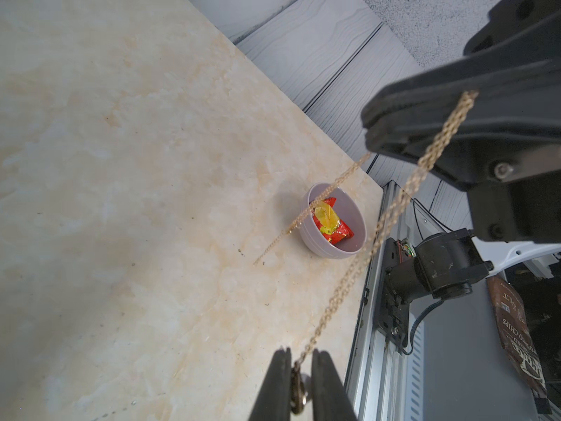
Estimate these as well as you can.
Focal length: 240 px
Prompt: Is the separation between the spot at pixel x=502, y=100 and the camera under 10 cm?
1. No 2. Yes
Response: 2

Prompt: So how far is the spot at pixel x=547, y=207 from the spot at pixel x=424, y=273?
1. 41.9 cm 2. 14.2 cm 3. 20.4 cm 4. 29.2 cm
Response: 4

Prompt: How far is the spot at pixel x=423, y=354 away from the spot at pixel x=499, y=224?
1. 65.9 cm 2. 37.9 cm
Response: 2

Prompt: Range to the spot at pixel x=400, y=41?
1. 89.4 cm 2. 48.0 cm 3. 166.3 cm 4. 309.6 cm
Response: 2

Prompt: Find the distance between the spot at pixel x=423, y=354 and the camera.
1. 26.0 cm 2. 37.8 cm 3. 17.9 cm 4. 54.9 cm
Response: 2

